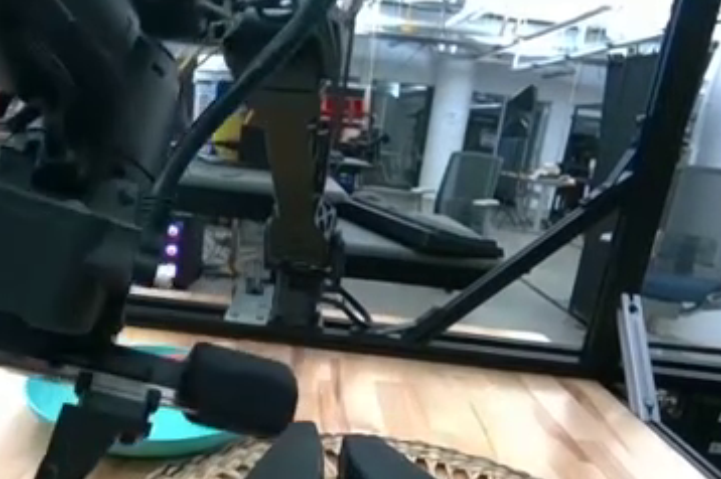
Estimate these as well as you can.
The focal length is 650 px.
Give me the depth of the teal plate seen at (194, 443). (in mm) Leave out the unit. 413
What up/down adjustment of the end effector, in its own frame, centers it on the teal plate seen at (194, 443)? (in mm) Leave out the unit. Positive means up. -148
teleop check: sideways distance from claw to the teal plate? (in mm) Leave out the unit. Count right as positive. -64
